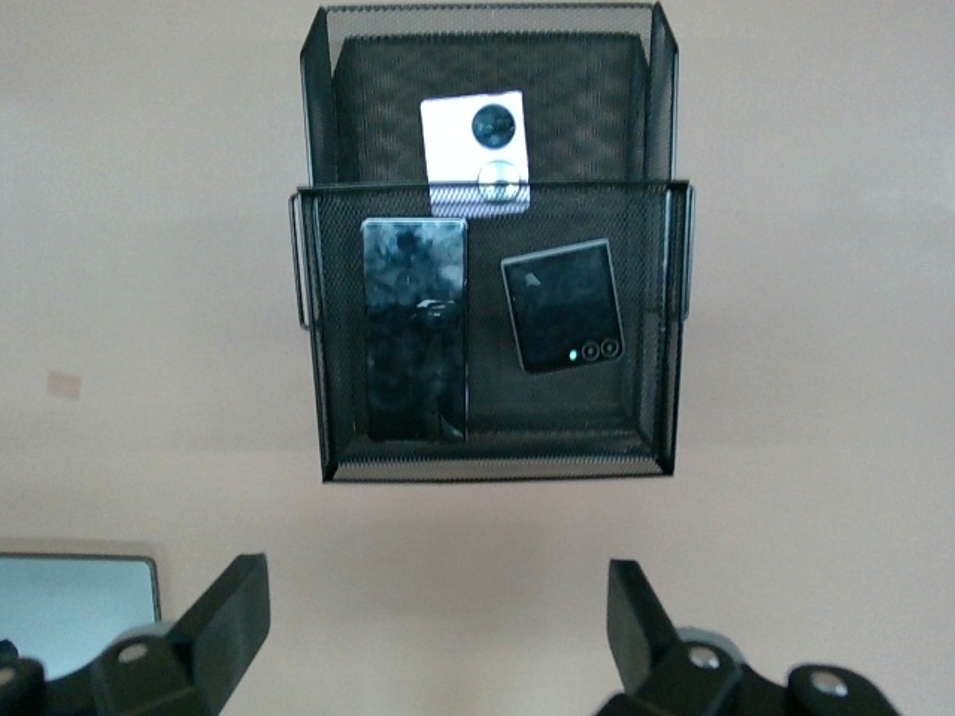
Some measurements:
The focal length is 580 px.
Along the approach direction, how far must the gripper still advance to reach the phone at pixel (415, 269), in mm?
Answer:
Roughly 267 millimetres.
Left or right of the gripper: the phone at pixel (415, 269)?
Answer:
The phone at pixel (415, 269)? left.
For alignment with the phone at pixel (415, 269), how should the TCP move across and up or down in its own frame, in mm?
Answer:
It's 34 millimetres to the left and 95 millimetres up.
